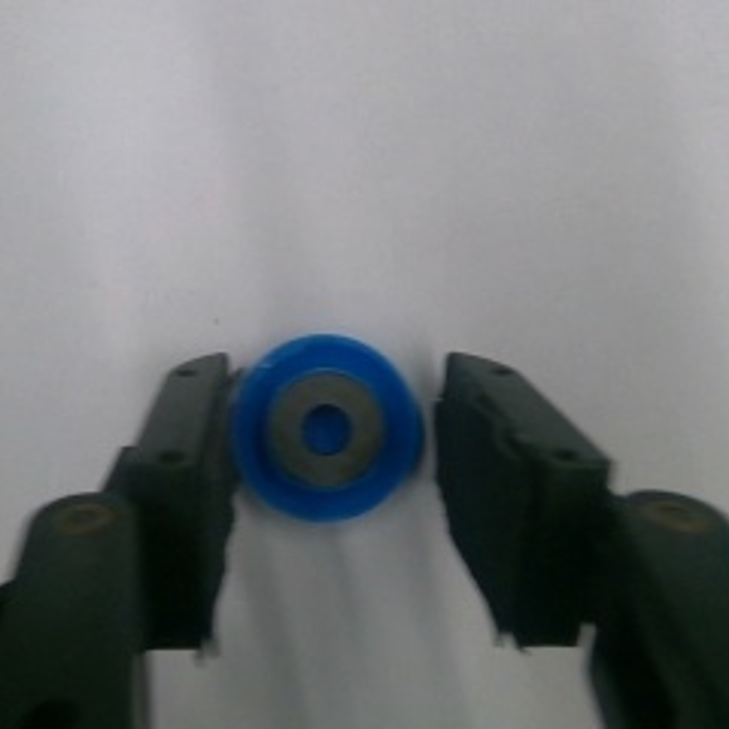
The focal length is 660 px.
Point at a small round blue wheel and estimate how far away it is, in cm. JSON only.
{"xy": [326, 420], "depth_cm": 10.6}
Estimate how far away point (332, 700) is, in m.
0.111
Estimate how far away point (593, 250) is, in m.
0.111
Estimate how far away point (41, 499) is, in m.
0.112
